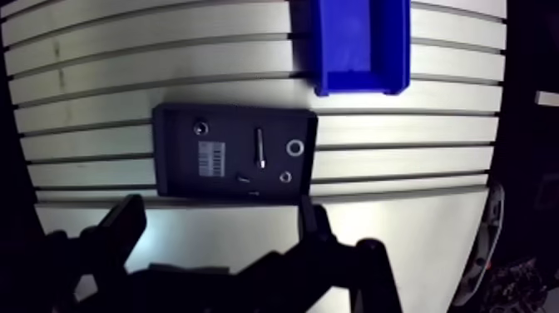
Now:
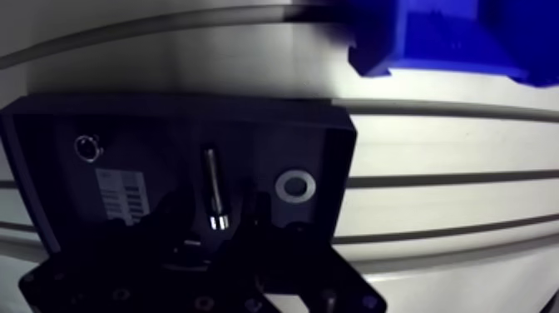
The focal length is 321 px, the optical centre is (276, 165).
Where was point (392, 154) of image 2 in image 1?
[337, 133]
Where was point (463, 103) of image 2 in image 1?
[370, 108]
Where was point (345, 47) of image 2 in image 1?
[313, 87]
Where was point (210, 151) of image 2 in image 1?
[259, 129]
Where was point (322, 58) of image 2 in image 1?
[305, 92]
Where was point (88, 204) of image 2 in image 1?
[188, 163]
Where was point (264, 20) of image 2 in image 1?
[280, 77]
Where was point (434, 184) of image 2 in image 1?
[361, 148]
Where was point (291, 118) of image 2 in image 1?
[293, 113]
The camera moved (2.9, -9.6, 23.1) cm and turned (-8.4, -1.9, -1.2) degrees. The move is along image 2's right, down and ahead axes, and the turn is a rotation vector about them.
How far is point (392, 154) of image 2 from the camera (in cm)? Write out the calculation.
In image 1: (337, 133)
Lens distortion: too large to triangulate
Depth ≈ 18.3 cm
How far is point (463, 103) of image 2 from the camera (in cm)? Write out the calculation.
In image 1: (370, 108)
Lens distortion: too large to triangulate
Depth ≈ 17.1 cm
